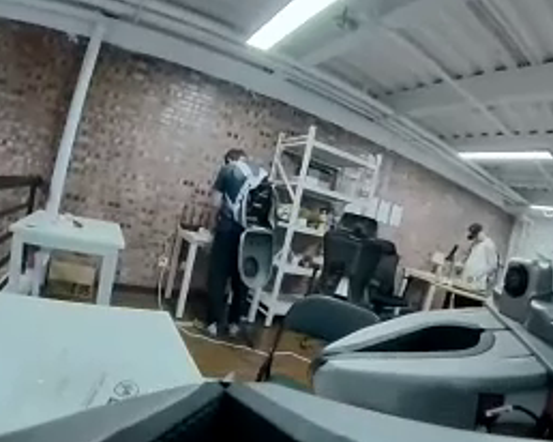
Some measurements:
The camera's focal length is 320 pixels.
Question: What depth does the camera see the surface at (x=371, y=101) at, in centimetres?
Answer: The surface at (x=371, y=101) has a depth from the camera of 357.8 centimetres.

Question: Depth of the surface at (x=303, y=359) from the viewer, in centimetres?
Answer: The depth of the surface at (x=303, y=359) is 258.2 centimetres.

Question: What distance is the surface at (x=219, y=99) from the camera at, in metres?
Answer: Relative to the camera, the surface at (x=219, y=99) sits at a depth of 3.241 metres.

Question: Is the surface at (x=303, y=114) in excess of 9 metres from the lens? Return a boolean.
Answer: False

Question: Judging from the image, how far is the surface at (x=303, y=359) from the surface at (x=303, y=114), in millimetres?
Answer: Measured point to point, the surface at (x=303, y=359) and the surface at (x=303, y=114) are 2687 millimetres apart.

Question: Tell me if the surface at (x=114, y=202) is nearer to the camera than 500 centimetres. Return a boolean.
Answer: True

